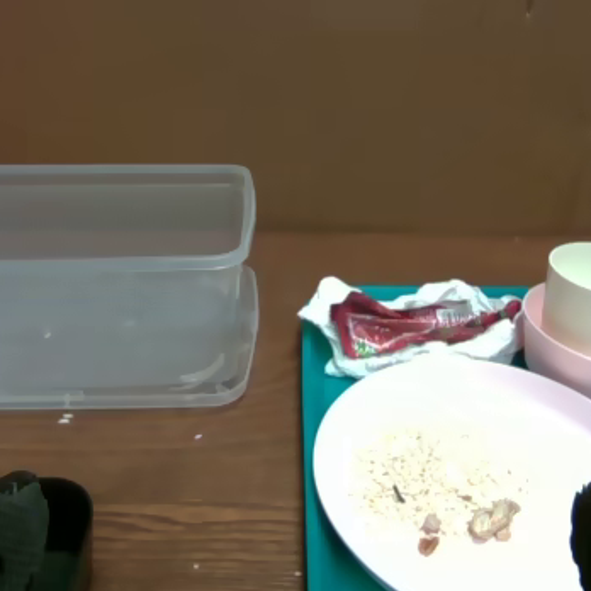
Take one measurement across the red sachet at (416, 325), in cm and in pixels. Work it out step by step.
Real size ~ 11.3 cm
Edges: (335, 325), (491, 325)
Size in the image = 491 - 335 = 156 px
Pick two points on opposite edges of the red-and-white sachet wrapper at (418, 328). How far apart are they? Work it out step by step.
Real size ~ 13.9 cm
Edges: (318, 326), (516, 331)
Size in the image = sqrt((516 - 318)**2 + (331 - 326)**2) = 198 px
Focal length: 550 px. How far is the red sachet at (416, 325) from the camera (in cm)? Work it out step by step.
Distance = focal length * real size / size in the image = 550 * 11.3 / 156 = 39.8 cm
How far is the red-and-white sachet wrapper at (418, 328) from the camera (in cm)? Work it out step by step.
Distance = focal length * real size / size in the image = 550 * 13.9 / 198 = 38.6 cm
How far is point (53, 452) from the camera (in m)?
0.323
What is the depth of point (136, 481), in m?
0.306
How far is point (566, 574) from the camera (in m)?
0.253
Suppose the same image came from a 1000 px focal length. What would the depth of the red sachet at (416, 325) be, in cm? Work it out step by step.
Distance = focal length * real size / size in the image = 1000 * 11.3 / 156 = 72.4 cm
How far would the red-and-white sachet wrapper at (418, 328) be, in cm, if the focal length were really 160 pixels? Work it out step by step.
Distance = focal length * real size / size in the image = 160 * 13.9 / 198 = 11.2 cm
